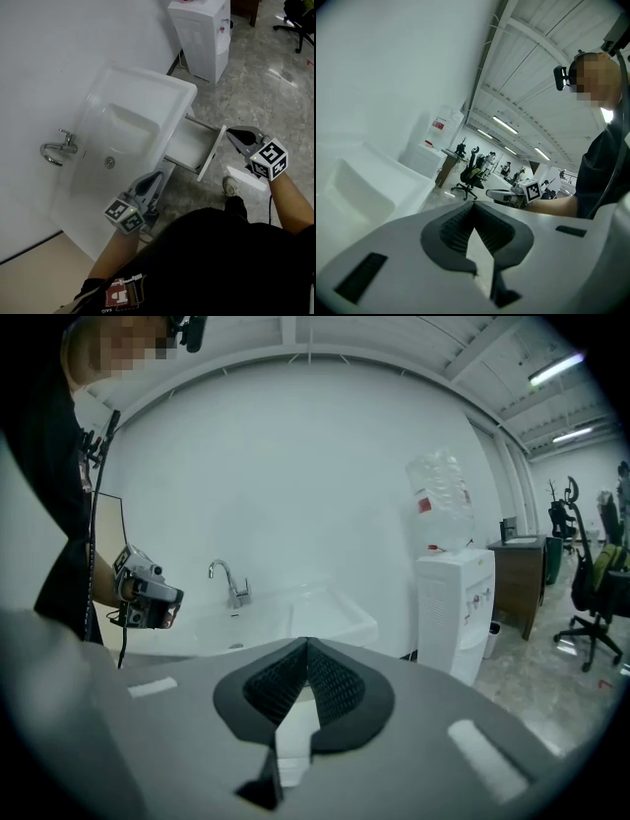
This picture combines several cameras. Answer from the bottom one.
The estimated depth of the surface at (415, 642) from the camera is 0.91 m.
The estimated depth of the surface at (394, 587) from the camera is 0.87 m.
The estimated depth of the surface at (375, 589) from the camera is 0.86 m.
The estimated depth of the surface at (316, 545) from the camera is 0.81 m.
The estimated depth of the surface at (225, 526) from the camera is 0.76 m.
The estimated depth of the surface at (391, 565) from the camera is 0.86 m.
